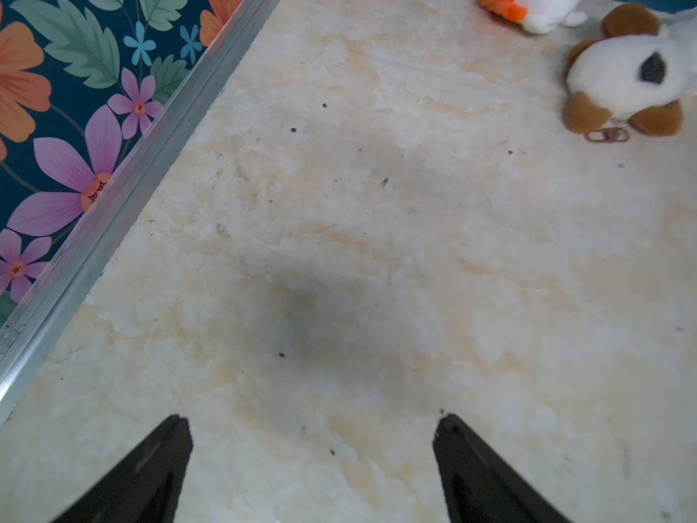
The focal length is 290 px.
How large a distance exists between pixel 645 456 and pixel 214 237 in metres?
0.296

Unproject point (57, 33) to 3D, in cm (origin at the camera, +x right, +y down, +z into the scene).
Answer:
(-21.1, -15.5, 19.1)

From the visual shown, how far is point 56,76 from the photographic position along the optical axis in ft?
0.643

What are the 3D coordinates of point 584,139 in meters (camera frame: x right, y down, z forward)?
(0.189, -0.092, 0.255)

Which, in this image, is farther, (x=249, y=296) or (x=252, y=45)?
(x=252, y=45)

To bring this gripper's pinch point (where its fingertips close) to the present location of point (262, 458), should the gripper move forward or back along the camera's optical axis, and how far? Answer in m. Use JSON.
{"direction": "forward", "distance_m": 0.071}

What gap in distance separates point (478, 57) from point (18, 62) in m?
0.360

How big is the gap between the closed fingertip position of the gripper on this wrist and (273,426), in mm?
95

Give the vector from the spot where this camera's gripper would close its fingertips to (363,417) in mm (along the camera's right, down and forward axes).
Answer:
(18, 37, 83)

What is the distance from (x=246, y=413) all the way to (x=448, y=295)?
148mm

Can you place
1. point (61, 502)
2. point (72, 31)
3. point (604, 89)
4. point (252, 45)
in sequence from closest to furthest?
point (61, 502), point (72, 31), point (604, 89), point (252, 45)

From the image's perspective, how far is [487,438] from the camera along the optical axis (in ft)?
0.588

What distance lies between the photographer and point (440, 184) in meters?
0.235

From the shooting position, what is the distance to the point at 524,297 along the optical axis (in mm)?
209

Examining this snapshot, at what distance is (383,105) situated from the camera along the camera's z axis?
259 mm

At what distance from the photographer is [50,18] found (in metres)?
0.186

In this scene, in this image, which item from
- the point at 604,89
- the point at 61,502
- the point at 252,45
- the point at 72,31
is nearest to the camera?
the point at 61,502

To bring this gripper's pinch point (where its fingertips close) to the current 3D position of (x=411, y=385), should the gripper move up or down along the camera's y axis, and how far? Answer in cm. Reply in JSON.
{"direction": "down", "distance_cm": 2.2}

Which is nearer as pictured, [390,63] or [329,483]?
[329,483]

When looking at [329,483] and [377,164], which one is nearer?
[329,483]

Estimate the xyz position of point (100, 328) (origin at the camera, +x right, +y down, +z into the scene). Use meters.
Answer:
(-0.171, 0.043, 0.185)

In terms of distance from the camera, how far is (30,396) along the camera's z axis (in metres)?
0.168

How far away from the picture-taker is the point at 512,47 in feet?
0.941

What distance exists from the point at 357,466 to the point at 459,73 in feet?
1.000

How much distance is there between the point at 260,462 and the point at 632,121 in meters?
0.361

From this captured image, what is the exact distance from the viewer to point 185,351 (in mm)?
182

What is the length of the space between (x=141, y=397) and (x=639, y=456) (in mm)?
296
